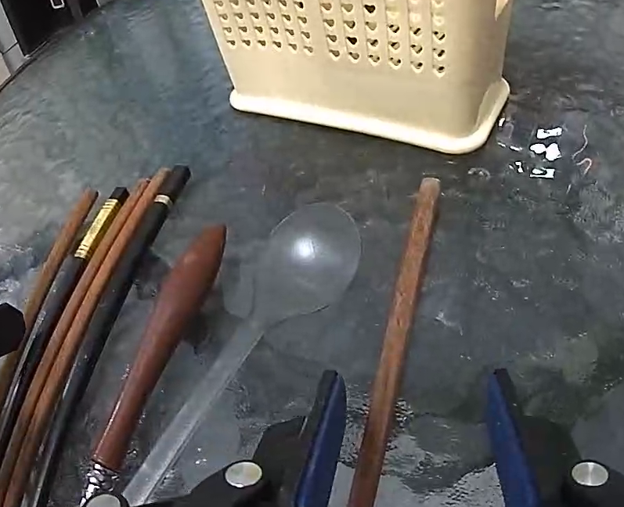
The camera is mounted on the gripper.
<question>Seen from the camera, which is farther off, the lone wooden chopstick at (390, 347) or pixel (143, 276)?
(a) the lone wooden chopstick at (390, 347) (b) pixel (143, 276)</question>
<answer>b</answer>
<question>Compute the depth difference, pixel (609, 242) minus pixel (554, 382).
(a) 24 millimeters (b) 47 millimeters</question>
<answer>a</answer>
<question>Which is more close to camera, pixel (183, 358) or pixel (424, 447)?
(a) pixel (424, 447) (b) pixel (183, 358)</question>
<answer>a</answer>
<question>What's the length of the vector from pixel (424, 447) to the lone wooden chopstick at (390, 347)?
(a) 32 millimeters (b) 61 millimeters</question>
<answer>a</answer>
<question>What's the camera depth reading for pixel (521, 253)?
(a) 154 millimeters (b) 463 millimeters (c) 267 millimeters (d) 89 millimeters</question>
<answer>a</answer>
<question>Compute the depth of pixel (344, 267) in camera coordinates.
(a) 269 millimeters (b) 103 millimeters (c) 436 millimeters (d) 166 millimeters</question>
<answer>d</answer>
